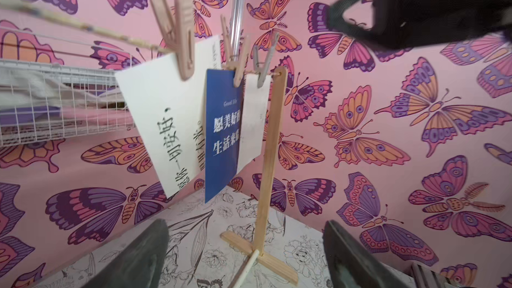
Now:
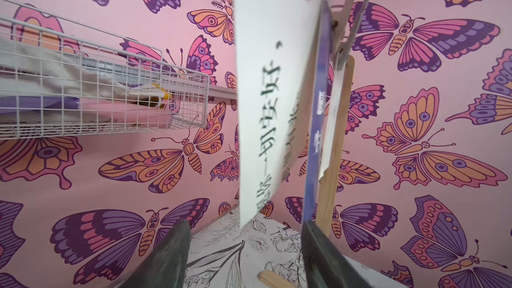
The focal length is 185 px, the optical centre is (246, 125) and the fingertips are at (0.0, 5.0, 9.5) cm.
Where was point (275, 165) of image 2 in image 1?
[189, 162]
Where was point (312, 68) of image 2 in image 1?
[204, 109]
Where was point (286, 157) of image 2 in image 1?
[200, 156]
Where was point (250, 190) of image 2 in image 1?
[167, 180]
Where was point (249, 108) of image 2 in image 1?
[152, 141]
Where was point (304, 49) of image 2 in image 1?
[194, 103]
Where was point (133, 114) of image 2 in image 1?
[103, 118]
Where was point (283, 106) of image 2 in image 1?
[183, 133]
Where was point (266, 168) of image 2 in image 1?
[179, 165]
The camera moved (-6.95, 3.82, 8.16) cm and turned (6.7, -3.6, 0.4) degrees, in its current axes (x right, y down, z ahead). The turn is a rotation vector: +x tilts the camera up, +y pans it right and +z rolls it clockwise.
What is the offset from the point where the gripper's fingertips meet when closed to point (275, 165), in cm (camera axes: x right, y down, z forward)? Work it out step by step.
Match in image 1: (189, 162)
Lens distortion: small
Corrected for the turn = (189, 162) rotated by (-6.7, 3.6, -0.4) degrees = (200, 185)
Parallax in x = 200 - 275 = -75 px
Pixels from centre = 200 - 246 = -46 px
Depth = (focal length * move right - pixels from centre * move ahead) / parallax = (185 * (-6.95) - (-46) * 8.16) / (-75) = (-1285.75 - (-375.36)) / (-75) = -910.39 / (-75) = 12.1 cm
Right of the camera = (x - centre x) * depth / focal length = (275 - 246) * 12.1 / 185 = 1.9 cm
Down from the camera = (y - centre y) * depth / focal length = (165 - 125) * 12.1 / 185 = 2.6 cm
From the fingertips = (right, down, depth) - fingertips = (1.9, 2.6, 12.1) - (0.0, 5.0, 9.5) = (1.9, -2.4, 2.6) cm
Between the fingers? no
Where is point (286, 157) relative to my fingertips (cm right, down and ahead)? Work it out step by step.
Match in image 1: (200, 156)
Lens distortion: small
Corrected for the turn = (200, 156) rotated by (-6.7, 3.6, -0.4) degrees = (211, 178)
Parallax in x = 211 - 286 = -75 px
Pixels from centre = 211 - 246 = -35 px
Depth = (focal length * move right - pixels from centre * move ahead) / parallax = (185 * (-6.95) - (-35) * 8.16) / (-75) = (-1285.75 - (-285.6)) / (-75) = -1000.15 / (-75) = 13.3 cm
Right of the camera ≈ 2.9 cm
Down from the camera ≈ 2.1 cm
From the fingertips = (right, down, depth) - fingertips = (2.9, 2.1, 13.3) - (0.0, 5.0, 9.5) = (2.9, -2.9, 3.8) cm
Between the fingers? no
